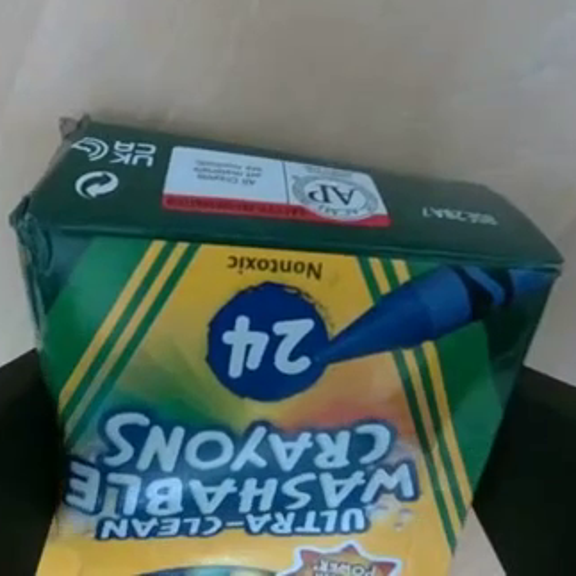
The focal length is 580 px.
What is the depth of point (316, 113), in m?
0.08
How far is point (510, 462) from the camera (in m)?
0.08
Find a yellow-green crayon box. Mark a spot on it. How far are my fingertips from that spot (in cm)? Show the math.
Where the fingertips would meet: pixel (259, 361), depth ≈ 11.0 cm
Yellow-green crayon box: pixel (286, 300), depth ≈ 7.0 cm
Ahead = object depth − fingertip depth = 7.0 − 11.0 = -4.0 cm
Right of the fingertips ≈ 0.0 cm
Down from the fingertips ≈ -1.4 cm
Straight-line distance = √(ahead² + right² + down²) = √((-4.0)² + 0.0² + (-1.4)²) = 4.2 cm
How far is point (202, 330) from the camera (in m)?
0.07
